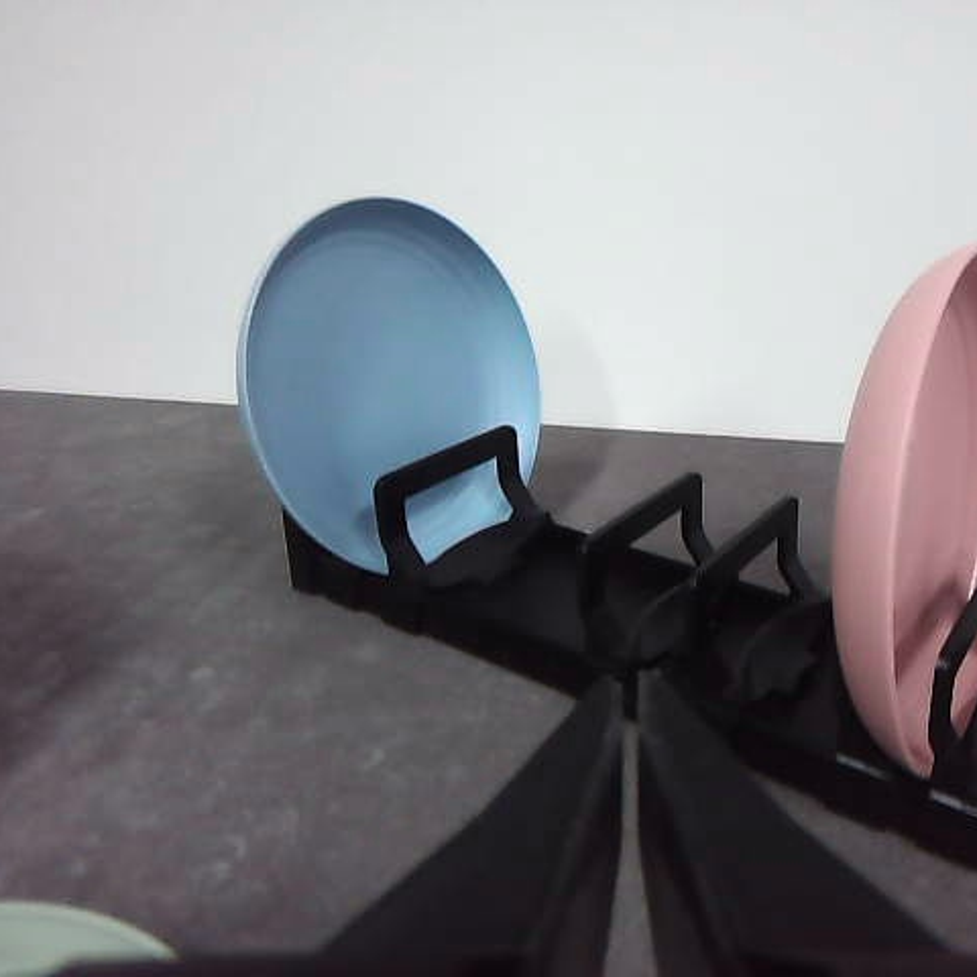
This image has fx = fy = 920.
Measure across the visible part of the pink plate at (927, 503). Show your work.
Physical span ≈ 17.2 cm
Edge pixels: (902, 762), (953, 253)
Span in the image = √((953 - 902)² + (762 - 253)²) = 512 px
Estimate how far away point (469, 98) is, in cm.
68.5
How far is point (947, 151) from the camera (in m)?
0.649
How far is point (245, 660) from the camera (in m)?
0.443
